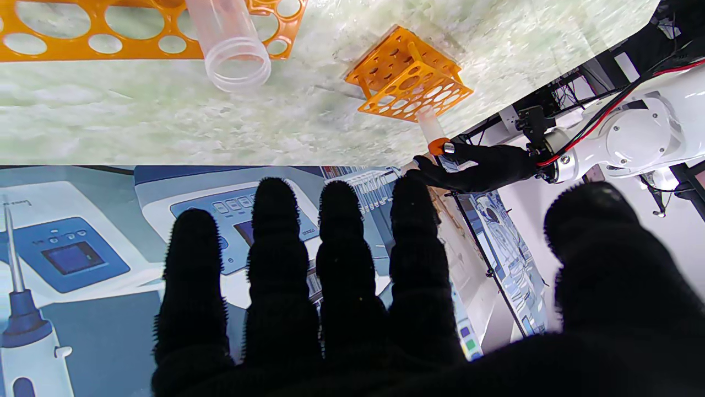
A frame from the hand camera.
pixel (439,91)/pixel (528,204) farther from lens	pixel (528,204)
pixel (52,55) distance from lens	17.4 centimeters
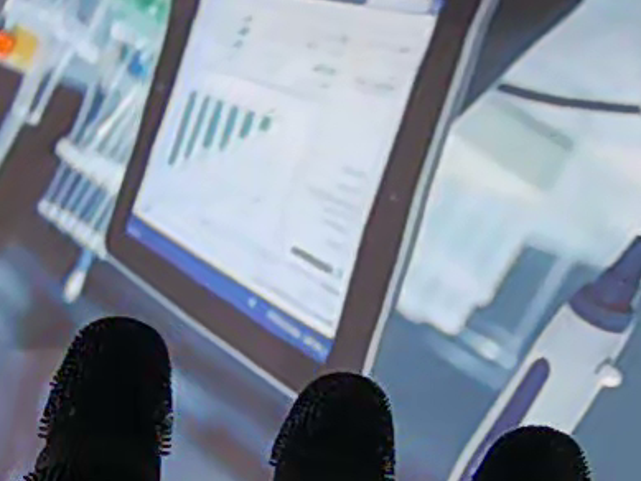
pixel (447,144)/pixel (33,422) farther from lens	pixel (33,422)
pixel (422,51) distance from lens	75.0 centimeters
